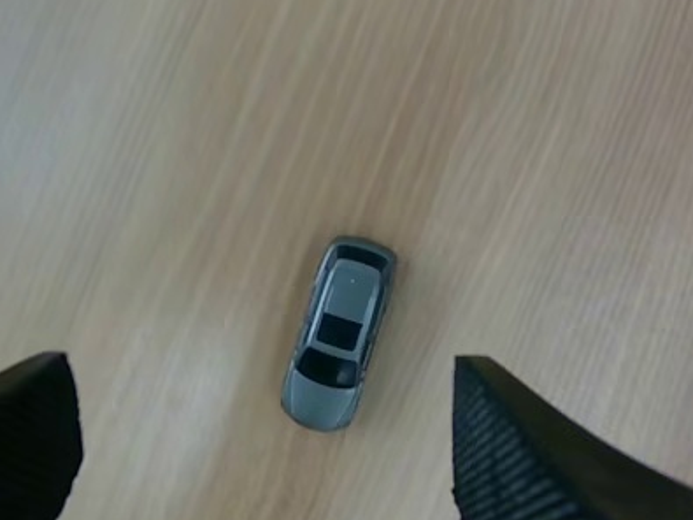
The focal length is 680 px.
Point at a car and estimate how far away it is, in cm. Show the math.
Pixel: (327, 371)
Edge pixels: (311, 427), (364, 239)
Size in pixels = sqrt((364 - 311)**2 + (427 - 239)**2) = 195 px
Actual size ~ 6.7 cm
Distance from the camera = focal length * actual size / size in pixels = 680 * 6.7 / 195 = 23.4 cm
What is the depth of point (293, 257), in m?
0.249
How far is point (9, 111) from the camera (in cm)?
24.8
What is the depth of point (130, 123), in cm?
24.9
